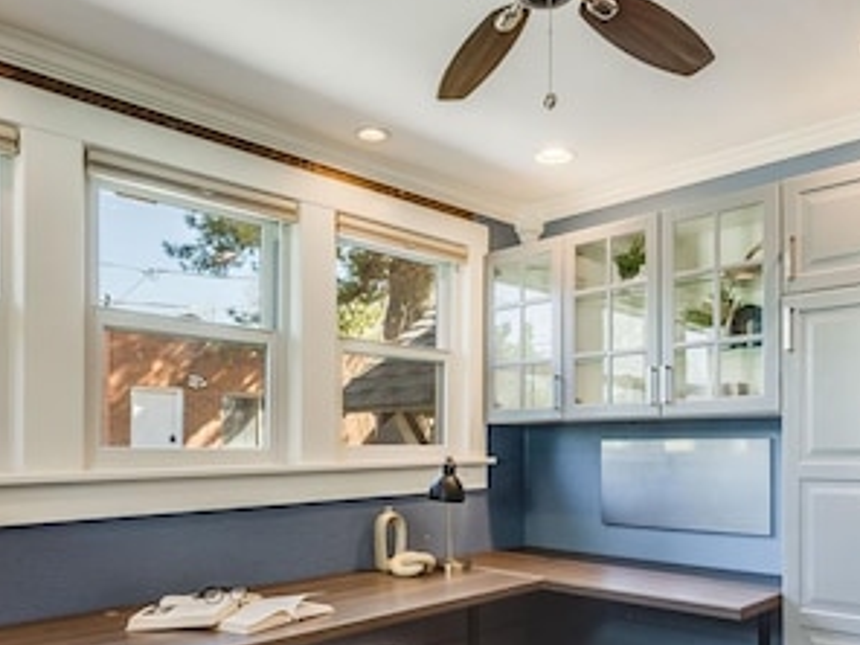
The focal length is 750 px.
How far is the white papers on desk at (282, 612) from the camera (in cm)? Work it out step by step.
Opposite edges: (219, 631), (325, 602)
Actual size ≈ 32.2 cm
Size in the image = √((325 − 219)² + (631 − 602)²) = 110 px
Distance = focal length × actual size ÷ size in the image = 750 × 32.2 ÷ 110 = 219.5 cm
